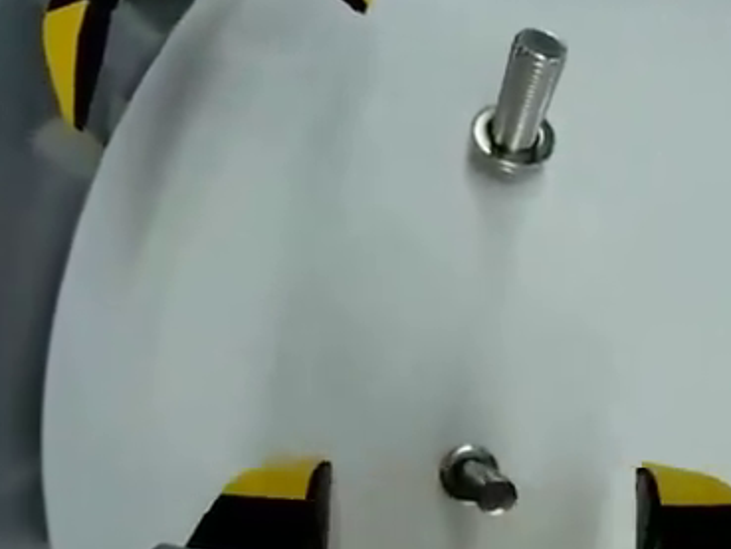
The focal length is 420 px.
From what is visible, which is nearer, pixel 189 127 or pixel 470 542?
pixel 470 542

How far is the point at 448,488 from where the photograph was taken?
0.129 metres

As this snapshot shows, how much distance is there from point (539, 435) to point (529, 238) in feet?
0.261

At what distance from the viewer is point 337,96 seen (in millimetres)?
206

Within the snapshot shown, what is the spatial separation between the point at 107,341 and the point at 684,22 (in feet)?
1.430

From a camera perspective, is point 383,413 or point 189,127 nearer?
point 383,413

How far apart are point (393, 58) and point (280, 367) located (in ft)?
0.558

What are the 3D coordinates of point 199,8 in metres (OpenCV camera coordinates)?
(-0.147, -0.207, 0.271)

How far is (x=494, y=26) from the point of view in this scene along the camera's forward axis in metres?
0.218

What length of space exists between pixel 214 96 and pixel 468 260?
174 mm

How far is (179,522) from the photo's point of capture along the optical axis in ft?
0.458

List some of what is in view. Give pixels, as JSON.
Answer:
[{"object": "flat metal ring", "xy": [512, 161]}]

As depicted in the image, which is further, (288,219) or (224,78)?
(224,78)

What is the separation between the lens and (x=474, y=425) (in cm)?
14.0

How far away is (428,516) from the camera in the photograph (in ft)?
0.427

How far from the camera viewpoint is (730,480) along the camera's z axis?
0.365ft

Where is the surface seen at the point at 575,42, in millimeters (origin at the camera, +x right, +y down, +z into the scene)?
(121, -147, 208)

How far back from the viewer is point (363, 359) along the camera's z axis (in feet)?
0.507
